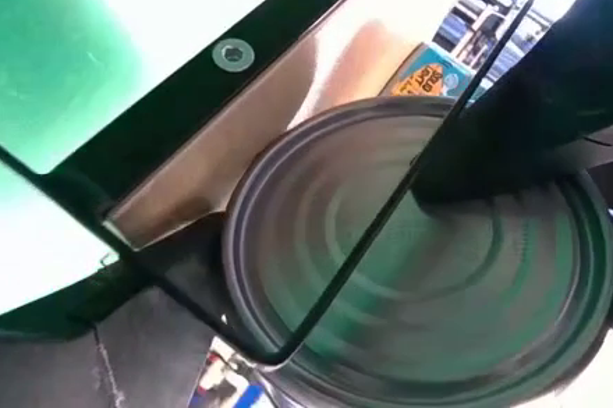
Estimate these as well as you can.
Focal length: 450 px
Is the can located at <461, 325> less than 0.014 m away from the gripper tips or not? Write 1 for yes and 0 for no.
0
